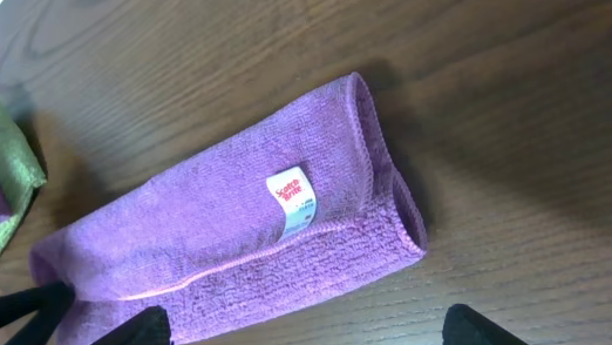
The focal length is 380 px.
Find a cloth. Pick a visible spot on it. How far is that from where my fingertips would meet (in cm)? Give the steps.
Where the fingertips would meet: at (300, 336), depth ≈ 9.5 cm
Cloth: at (178, 249), depth ≈ 23.5 cm
Ahead = object depth - fingertip depth = 23.5 - 9.5 = 14.0 cm
Right of the fingertips ≈ -7.6 cm
Down from the fingertips ≈ -0.2 cm
Total distance = √(ahead² + right² + down²) = √(14.0² + (-7.6)² + (-0.2)²) = 15.9 cm
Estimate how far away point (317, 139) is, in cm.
18.4
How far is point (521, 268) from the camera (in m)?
0.16
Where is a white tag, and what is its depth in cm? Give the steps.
Pixel: (290, 187)
Edge pixels: (286, 170), (300, 231)
Size in the image = √((300 - 286)² + (231 - 170)²) = 63 px
Actual size ≈ 3.1 cm
Distance from the camera = focal length × actual size / size in the image = 380 × 3.1 / 63 = 18.7 cm
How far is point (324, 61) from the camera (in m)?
0.22
